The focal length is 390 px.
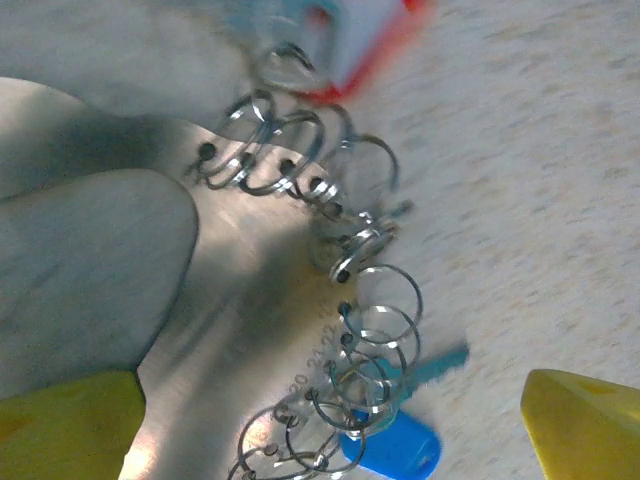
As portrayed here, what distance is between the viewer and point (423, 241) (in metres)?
0.12

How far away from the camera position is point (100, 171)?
8.4cm

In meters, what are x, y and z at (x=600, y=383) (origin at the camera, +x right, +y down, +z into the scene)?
(0.058, 0.029, 0.081)

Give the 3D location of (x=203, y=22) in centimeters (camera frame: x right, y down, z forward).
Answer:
(-2.6, -4.9, 8.5)

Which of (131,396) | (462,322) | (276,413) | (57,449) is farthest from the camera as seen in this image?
(462,322)

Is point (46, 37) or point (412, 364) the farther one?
point (412, 364)

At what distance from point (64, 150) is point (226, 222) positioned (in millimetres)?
37

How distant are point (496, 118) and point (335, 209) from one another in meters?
0.06

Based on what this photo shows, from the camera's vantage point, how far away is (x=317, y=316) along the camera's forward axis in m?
0.11

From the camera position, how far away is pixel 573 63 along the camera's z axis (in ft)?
0.43

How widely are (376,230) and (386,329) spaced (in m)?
0.03

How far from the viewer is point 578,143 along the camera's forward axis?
0.14 meters

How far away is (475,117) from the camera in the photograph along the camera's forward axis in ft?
0.39

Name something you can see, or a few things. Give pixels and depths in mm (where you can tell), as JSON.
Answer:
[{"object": "keyring", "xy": [346, 388]}, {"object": "blue-headed key", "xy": [395, 448], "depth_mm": 136}, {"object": "blurred red-headed key", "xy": [372, 41], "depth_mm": 101}]

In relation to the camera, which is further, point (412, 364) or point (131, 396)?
point (412, 364)

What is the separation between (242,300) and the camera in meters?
0.10

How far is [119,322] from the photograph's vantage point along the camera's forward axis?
0.303 ft

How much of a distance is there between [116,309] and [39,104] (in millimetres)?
46
